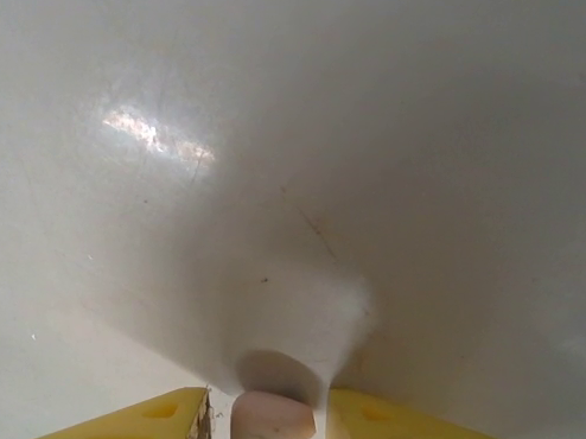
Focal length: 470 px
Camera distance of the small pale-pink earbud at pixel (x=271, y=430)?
Approx. 8.5 centimetres.
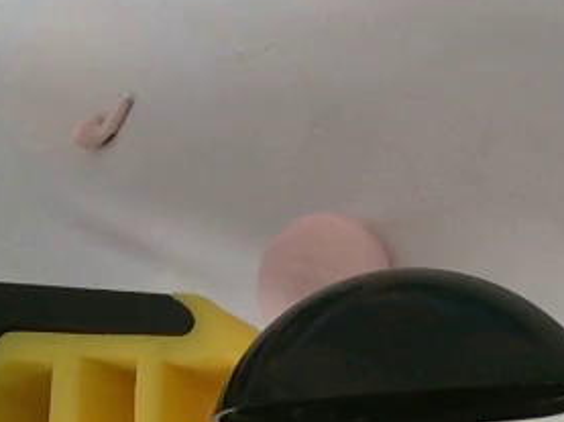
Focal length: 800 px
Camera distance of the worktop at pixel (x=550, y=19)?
Approx. 25.1 centimetres.
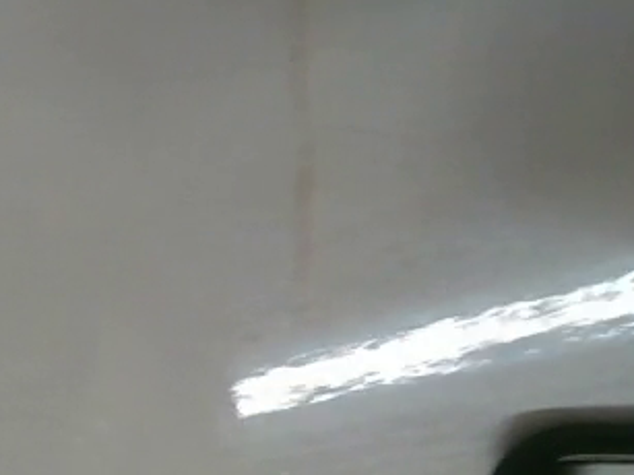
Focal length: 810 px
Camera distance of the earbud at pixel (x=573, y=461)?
Approx. 13.4 centimetres.
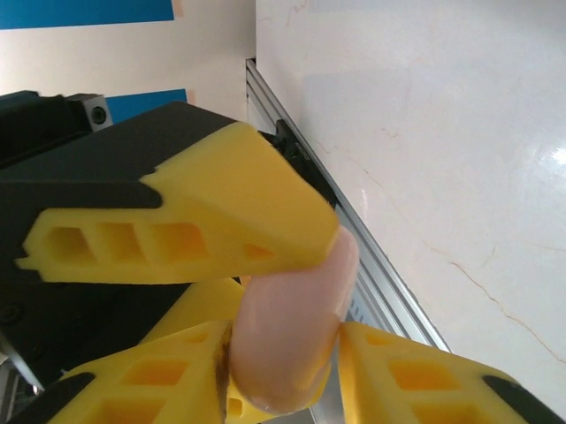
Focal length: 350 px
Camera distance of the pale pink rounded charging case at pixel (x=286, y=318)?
Approx. 7.2 centimetres.
